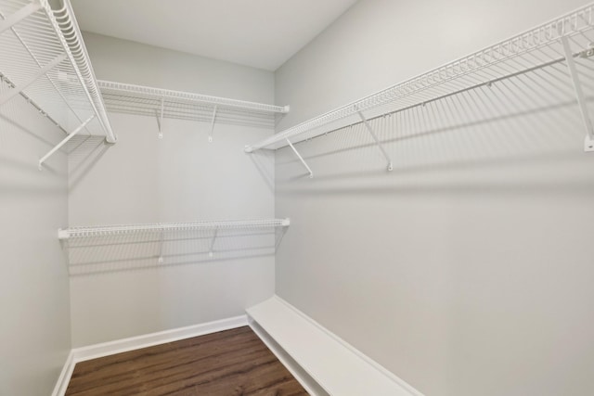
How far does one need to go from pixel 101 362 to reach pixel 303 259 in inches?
65.1

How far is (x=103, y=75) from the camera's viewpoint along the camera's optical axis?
215 cm

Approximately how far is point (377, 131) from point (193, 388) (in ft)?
6.40

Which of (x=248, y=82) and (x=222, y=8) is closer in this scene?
(x=222, y=8)

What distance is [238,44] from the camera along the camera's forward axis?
228cm

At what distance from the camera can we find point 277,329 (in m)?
2.21

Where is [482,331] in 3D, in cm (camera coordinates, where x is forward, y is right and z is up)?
(115, 75, -54)

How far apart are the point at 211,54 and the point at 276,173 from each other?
119 centimetres

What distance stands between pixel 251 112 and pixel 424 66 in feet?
5.58

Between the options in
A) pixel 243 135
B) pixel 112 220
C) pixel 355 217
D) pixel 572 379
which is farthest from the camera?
pixel 243 135

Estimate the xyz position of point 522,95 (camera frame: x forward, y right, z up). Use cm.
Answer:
(102, 81, 37)

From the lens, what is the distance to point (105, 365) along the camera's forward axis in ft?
6.66

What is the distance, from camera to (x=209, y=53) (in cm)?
244

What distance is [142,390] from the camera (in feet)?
5.82

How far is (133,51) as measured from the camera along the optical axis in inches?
88.0

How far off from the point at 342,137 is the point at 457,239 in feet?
3.23

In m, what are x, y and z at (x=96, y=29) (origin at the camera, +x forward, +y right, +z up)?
(2.07, -1.46, 1.23)

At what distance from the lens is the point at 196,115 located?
248cm

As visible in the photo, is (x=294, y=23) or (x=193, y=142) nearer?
(x=294, y=23)

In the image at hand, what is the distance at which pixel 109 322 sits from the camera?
219 centimetres

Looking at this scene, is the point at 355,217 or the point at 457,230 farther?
the point at 355,217

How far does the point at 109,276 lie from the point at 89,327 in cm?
38

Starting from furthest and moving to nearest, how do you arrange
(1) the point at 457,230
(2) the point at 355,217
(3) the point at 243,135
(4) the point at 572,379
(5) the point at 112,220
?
(3) the point at 243,135, (5) the point at 112,220, (2) the point at 355,217, (1) the point at 457,230, (4) the point at 572,379
